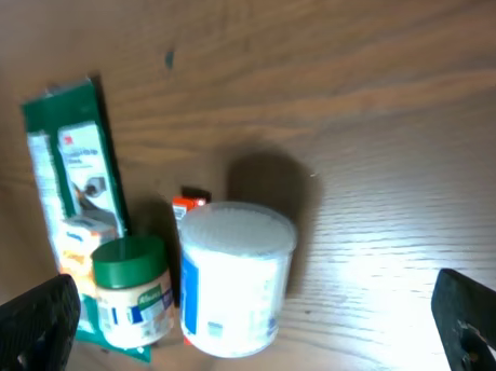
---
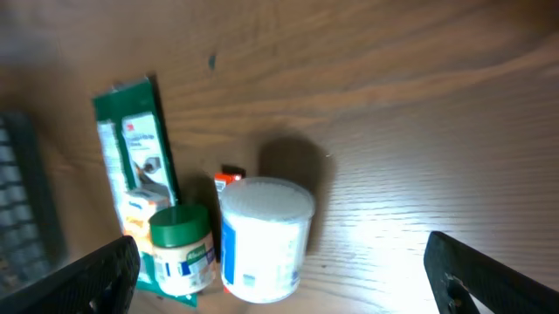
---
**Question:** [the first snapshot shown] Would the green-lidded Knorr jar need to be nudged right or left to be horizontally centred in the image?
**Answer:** Right

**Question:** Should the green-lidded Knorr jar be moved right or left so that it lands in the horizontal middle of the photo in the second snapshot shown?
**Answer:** Right

